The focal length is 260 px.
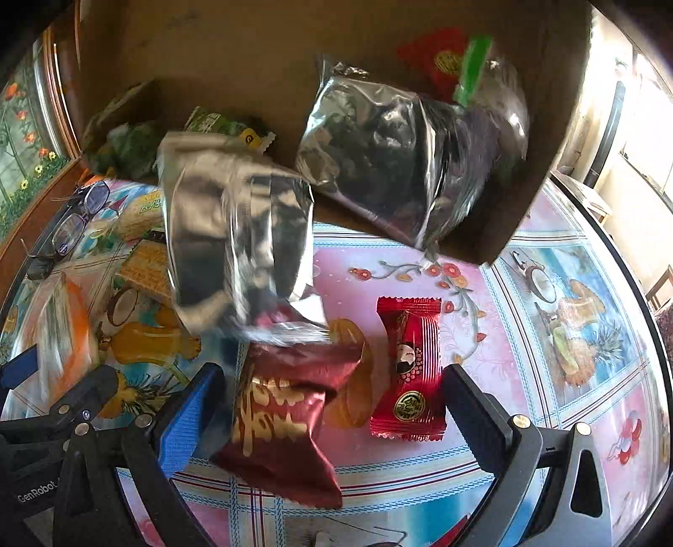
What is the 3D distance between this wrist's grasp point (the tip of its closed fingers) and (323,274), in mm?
50

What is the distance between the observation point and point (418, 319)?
11.1cm

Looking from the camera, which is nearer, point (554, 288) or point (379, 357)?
point (379, 357)

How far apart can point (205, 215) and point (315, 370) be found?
66 millimetres

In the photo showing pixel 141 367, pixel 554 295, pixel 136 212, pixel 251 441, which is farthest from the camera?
pixel 136 212

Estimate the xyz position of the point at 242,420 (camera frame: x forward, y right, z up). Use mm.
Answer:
(79, -32, -46)

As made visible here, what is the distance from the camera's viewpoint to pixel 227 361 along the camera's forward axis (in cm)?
11.8

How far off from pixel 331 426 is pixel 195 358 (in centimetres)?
7.7

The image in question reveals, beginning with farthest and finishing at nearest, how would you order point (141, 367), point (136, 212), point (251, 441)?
point (136, 212)
point (141, 367)
point (251, 441)

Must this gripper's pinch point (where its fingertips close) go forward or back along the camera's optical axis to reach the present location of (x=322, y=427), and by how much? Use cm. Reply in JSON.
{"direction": "back", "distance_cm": 2.9}

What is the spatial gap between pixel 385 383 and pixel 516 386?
0.248 ft

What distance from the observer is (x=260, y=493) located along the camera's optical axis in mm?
81

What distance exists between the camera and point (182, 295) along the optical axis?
0.082 meters

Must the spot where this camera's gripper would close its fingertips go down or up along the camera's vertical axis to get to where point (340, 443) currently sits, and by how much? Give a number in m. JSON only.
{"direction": "down", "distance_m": 0.028}

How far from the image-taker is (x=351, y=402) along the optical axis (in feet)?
0.350

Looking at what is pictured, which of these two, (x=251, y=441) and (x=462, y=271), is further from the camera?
(x=462, y=271)

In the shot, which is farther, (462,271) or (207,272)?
(462,271)

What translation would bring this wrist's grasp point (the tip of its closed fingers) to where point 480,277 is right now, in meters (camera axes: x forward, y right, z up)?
(0.021, 0.097, 0.045)

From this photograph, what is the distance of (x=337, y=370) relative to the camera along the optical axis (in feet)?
0.303

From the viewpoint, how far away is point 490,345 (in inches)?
4.80

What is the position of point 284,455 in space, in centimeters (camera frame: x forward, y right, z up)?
(7.3, -1.6, -5.6)

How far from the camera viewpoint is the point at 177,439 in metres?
0.062

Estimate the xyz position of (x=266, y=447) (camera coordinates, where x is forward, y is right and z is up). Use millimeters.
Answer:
(74, -22, -54)

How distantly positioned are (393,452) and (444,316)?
0.255ft

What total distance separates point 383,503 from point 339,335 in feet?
0.273

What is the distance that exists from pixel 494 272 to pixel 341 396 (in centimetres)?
13.1

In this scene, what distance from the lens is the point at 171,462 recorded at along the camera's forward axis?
0.055m
